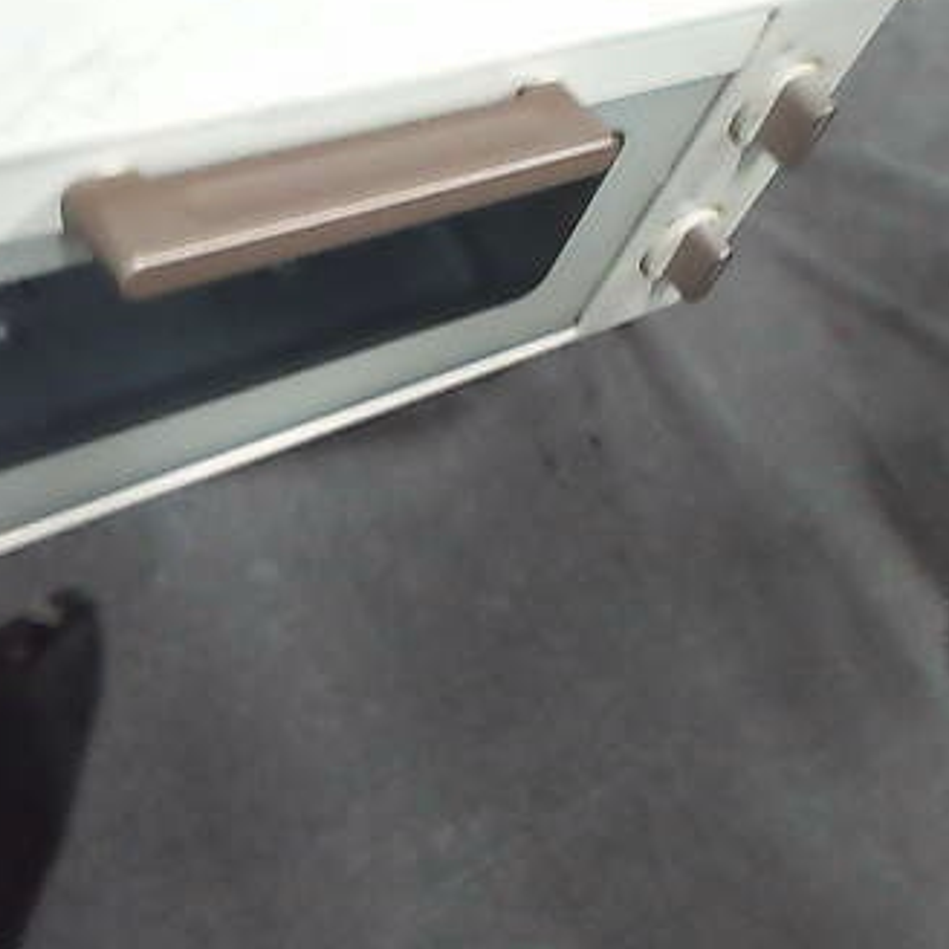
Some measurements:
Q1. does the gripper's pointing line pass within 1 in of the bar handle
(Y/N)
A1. N

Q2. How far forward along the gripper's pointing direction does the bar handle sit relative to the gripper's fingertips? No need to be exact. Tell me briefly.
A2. 7 in in the pointing direction.

